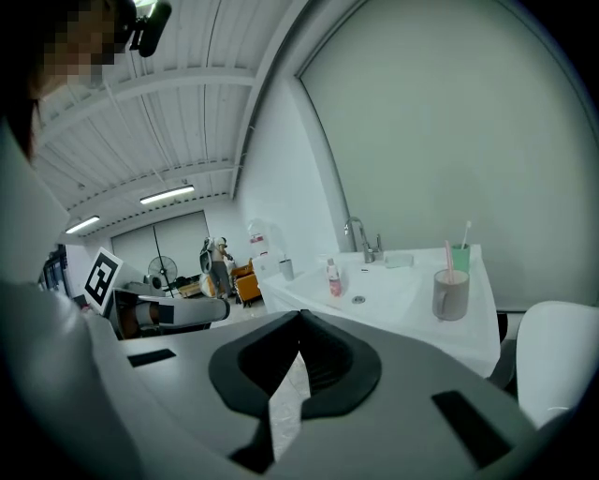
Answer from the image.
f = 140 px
Not the pixel distance, the real one: how far is the spot at (290, 210) from the spot at (390, 157)?
About 0.99 meters

Not the pixel distance, the real one: how far is the spot at (214, 182) from the spot at (325, 264)?
About 3.73 meters

Not the pixel distance, the real one: how far is the spot at (248, 296) from the spot at (348, 161)?
About 2.39 meters

Is it the spot at (290, 210) or the spot at (348, 161) that's closer to the camera?
The spot at (348, 161)

Depth-wise, the spot at (325, 264) or the spot at (390, 157): which comes first?
The spot at (390, 157)

Depth of the spot at (244, 214) from the viewer?
About 3.49 meters

What's the depth of the spot at (248, 296) in this frame?
About 2.27 meters

The spot at (214, 182) — depth?
About 3.26 meters

